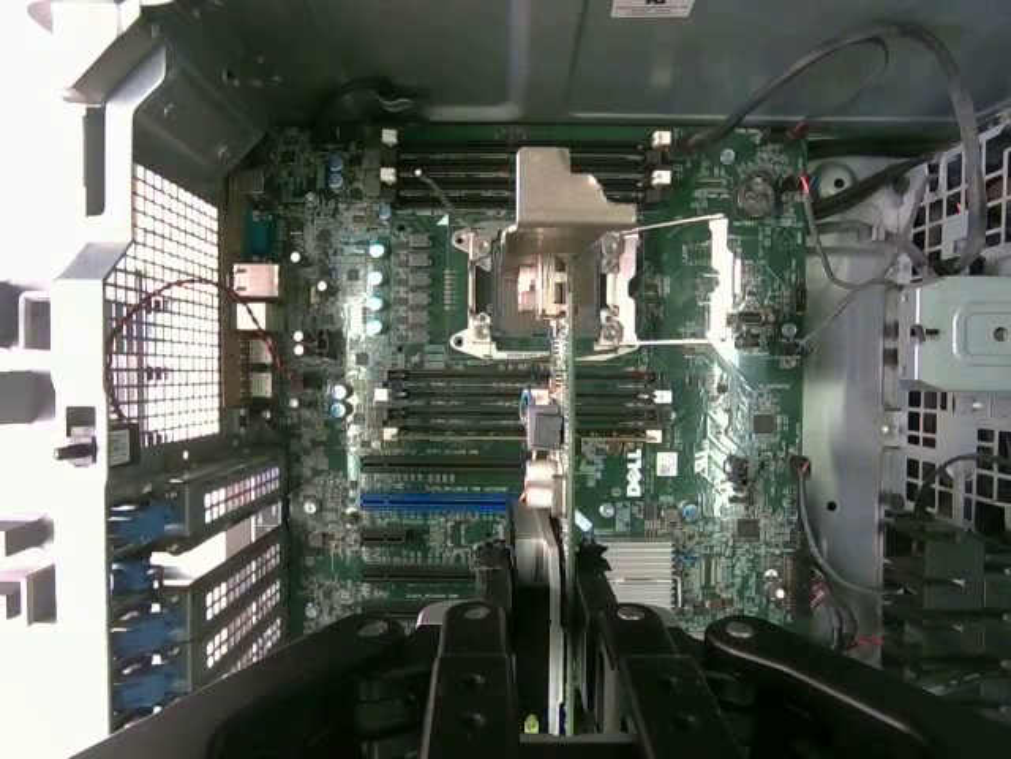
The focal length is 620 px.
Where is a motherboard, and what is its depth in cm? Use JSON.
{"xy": [413, 407], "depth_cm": 33.9}
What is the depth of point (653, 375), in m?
0.338
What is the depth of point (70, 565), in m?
0.197
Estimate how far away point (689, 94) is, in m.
0.303
